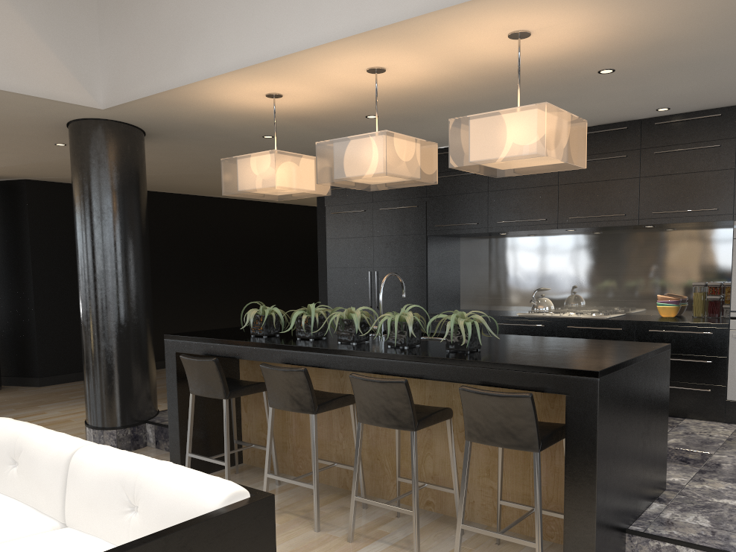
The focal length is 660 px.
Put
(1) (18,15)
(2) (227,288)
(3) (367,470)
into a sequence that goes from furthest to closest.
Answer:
(2) (227,288) → (1) (18,15) → (3) (367,470)

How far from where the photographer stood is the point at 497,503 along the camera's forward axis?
3454 millimetres

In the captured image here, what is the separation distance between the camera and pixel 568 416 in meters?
2.85

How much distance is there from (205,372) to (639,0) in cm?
320

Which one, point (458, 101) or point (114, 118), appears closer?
point (458, 101)

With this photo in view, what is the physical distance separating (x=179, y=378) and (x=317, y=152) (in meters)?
1.88

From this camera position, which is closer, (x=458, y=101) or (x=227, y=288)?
(x=458, y=101)

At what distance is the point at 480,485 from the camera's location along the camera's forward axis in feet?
12.4

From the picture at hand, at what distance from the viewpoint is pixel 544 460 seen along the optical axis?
353 centimetres

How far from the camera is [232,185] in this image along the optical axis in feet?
15.2

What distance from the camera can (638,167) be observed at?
223 inches

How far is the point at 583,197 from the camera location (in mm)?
5955

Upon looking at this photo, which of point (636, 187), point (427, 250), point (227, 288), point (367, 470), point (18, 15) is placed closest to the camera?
point (367, 470)

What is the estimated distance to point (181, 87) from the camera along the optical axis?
14.9ft

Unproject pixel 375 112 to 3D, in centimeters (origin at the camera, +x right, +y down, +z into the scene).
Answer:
(6, -128, 533)

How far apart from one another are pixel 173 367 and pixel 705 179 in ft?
14.3

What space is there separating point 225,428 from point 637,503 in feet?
8.23

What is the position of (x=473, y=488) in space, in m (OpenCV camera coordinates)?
(0.63, 1.26, 3.81)

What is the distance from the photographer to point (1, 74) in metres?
4.53

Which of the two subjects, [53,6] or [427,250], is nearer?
[53,6]

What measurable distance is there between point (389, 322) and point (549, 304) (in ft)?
10.4

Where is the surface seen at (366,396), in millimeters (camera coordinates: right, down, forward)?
(-10, 640, 3447)

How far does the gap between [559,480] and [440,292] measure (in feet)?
12.6
